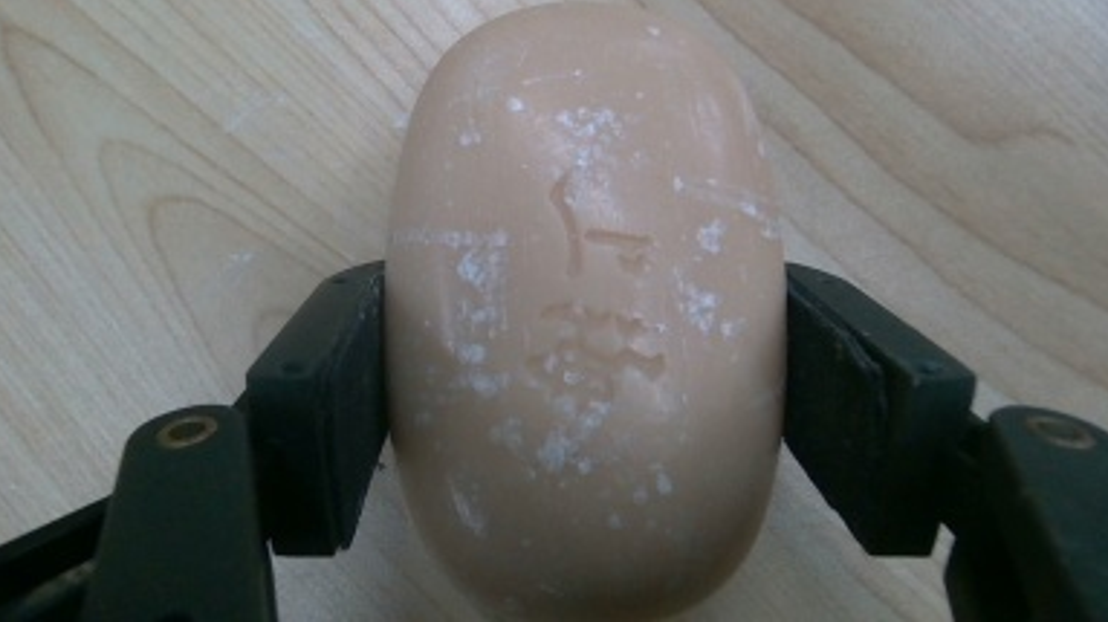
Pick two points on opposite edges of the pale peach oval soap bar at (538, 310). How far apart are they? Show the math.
Physical span ≈ 5.2 cm
Edge pixels: (389, 310), (782, 310)
Span in pixels = 782 − 389 = 393 px
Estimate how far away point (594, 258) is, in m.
0.075
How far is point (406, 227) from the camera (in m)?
0.083
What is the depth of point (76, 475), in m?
0.112
